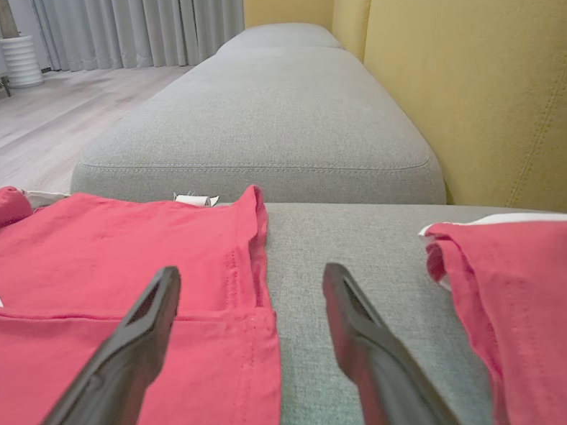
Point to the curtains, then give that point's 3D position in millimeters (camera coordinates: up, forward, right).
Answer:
[132,10], at (1772, 3137, -1329)

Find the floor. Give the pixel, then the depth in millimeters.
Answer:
(2, 126), 1837 millimeters

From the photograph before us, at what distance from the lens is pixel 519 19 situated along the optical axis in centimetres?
41.9

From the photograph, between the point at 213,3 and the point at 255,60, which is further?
the point at 213,3

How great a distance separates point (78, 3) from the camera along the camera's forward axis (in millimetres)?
3108

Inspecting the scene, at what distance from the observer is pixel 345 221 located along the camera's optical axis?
0.936 feet

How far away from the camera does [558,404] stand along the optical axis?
0.390 feet

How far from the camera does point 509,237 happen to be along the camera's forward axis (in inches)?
6.66

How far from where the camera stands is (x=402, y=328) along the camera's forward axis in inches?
7.04

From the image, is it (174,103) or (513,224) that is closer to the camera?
(513,224)

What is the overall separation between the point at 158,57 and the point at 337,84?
10.108ft

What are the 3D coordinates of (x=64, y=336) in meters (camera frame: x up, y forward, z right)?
(-0.059, 0.154, -0.104)

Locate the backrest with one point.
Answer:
[540,83]

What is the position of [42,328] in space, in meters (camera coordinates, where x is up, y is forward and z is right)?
(-0.056, 0.155, -0.116)

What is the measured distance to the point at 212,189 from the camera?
0.481m

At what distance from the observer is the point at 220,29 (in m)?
3.221

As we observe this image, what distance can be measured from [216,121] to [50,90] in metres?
2.746

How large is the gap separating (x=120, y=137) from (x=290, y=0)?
7.551 feet

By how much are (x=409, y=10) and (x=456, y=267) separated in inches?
32.96

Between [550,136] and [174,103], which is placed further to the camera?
[174,103]
